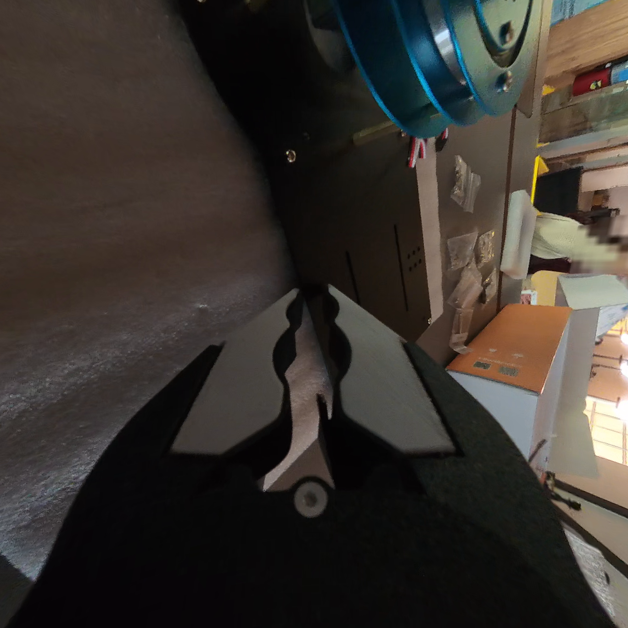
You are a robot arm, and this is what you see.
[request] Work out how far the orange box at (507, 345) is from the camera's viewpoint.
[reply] Estimated at 13.7 inches.
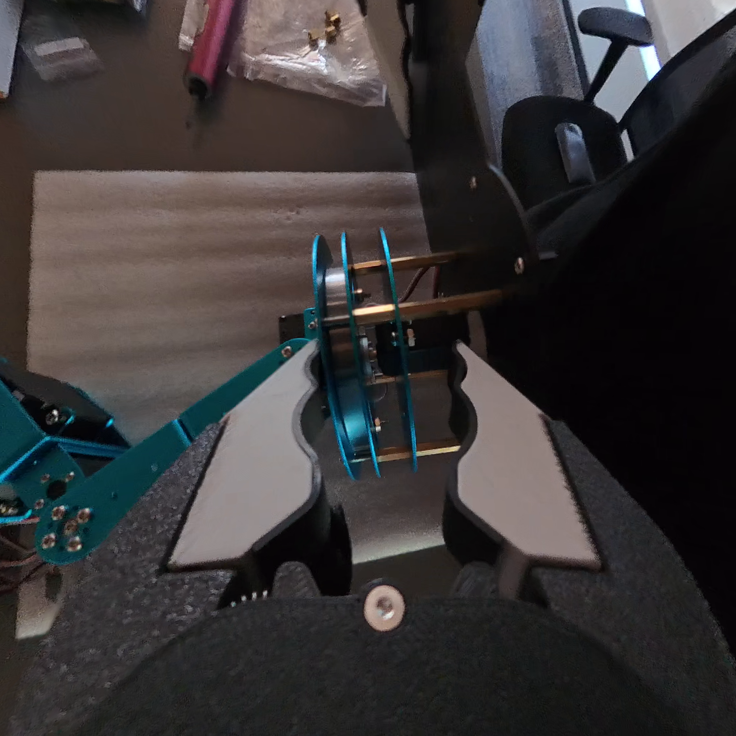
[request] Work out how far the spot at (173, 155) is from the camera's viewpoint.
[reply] Estimated at 10.7 inches.
